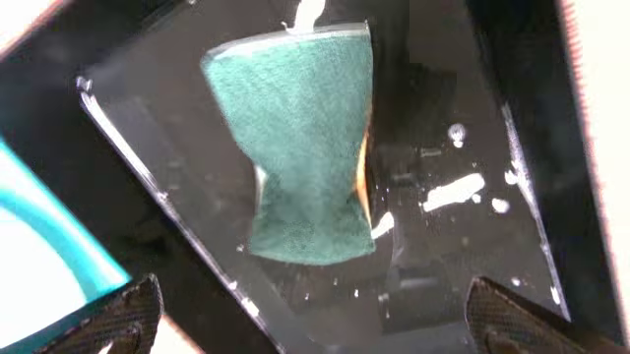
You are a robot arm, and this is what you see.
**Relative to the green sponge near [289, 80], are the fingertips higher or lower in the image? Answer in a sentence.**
The fingertips are lower in the image.

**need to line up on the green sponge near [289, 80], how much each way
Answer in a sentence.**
To center the green sponge near [289, 80] on the tool axis, the gripper moves 0.3in to the left and 2.2in up.

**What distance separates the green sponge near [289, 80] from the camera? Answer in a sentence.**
The estimated depth of the green sponge near [289, 80] from the camera is 4.2in.

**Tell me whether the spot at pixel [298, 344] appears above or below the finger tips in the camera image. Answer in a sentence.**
The spot at pixel [298, 344] appears below the finger tips in the camera image.

